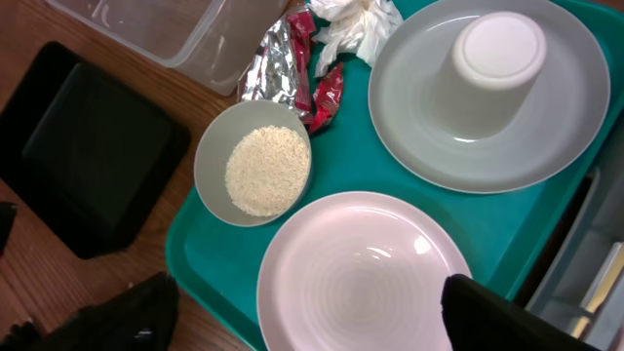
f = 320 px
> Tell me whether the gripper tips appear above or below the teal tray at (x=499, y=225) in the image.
below
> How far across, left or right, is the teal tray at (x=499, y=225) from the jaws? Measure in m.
0.160 meters to the right
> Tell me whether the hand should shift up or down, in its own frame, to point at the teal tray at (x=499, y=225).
down
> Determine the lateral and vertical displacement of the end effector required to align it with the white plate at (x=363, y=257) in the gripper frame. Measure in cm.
4.9 centimeters to the right, 11.9 centimeters down
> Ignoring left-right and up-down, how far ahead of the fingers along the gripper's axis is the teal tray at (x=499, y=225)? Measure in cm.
approximately 15.3 centimeters
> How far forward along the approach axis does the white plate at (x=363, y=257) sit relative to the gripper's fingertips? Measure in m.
approximately 0.161 meters
